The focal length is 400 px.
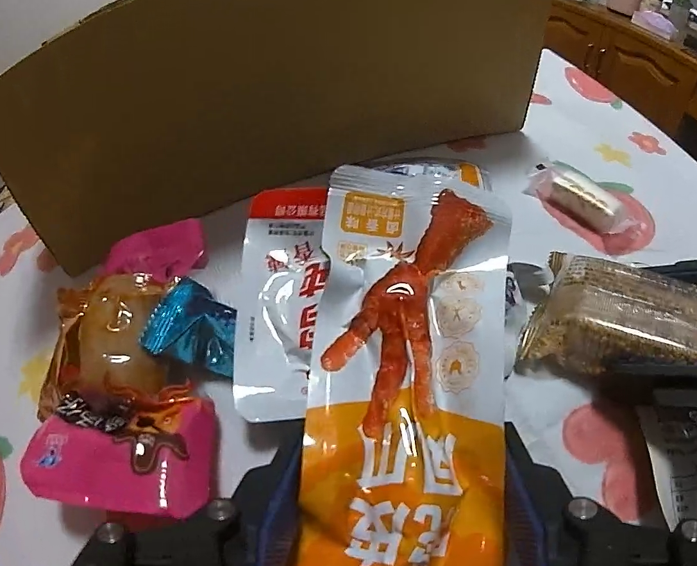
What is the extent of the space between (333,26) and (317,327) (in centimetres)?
14.1

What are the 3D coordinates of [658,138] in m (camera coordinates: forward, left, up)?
(0.253, -0.267, 0.143)

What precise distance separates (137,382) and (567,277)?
0.16m

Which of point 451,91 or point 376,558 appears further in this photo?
point 451,91

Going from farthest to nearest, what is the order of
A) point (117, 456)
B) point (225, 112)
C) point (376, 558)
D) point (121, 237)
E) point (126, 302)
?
point (121, 237) > point (225, 112) > point (126, 302) > point (117, 456) > point (376, 558)

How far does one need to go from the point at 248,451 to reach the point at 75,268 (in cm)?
16.0

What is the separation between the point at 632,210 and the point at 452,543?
21.5cm

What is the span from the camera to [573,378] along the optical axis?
128 mm

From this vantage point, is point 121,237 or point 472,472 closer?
point 472,472

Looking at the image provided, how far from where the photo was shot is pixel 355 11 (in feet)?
0.51

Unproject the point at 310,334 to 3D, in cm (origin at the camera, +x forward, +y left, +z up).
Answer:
(13.3, 1.3, -1.7)

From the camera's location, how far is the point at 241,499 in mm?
80

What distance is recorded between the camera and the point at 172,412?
12.0 cm

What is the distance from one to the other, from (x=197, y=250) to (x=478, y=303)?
117 mm

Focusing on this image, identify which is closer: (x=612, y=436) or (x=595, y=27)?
(x=612, y=436)

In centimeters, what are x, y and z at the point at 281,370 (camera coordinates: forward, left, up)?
(12.8, 2.3, -2.9)

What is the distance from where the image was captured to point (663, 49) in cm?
76.5

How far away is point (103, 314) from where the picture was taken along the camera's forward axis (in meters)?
0.13

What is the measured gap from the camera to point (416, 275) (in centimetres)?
12.8

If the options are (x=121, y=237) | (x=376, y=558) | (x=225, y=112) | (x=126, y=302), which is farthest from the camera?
(x=121, y=237)

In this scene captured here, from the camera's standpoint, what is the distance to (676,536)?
0.05 metres

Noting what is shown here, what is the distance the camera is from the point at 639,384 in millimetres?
101

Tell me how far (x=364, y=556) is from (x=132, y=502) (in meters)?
0.07
